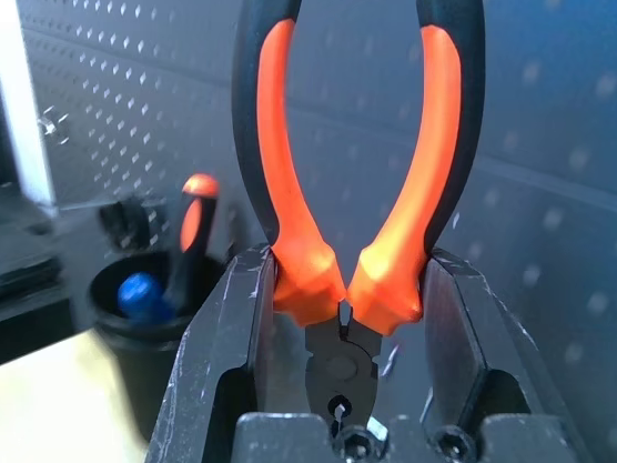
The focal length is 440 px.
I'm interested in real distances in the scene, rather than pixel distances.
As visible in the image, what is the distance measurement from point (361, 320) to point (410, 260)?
0.025 metres

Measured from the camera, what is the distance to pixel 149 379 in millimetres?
247

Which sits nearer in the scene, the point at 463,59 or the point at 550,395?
the point at 550,395

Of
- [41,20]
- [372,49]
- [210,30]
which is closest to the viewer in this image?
[372,49]

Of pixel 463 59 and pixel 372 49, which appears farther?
pixel 372 49

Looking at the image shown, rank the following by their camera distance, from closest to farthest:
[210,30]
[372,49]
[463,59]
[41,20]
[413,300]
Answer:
[463,59], [413,300], [372,49], [210,30], [41,20]

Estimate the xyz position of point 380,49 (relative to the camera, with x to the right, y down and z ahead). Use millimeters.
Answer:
(33, -85, 204)

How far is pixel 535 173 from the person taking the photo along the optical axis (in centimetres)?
16.9

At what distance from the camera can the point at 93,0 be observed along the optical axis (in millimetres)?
382

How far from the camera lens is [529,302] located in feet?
0.596

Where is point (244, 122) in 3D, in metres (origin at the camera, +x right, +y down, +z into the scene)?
(-0.017, -0.029, 0.118)

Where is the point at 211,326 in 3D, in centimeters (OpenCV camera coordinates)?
(-2.3, 2.2, 10.2)

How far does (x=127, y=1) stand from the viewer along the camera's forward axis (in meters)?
0.346

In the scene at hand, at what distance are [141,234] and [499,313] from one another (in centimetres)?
32.4

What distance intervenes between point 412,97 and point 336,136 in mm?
49

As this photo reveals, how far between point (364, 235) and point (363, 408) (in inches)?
4.29

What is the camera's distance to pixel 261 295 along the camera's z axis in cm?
11.2

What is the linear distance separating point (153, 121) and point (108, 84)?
3.18 inches

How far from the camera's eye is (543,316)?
0.179 metres

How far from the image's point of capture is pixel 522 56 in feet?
0.534

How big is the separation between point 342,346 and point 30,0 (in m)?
0.541

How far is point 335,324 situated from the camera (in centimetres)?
14.0
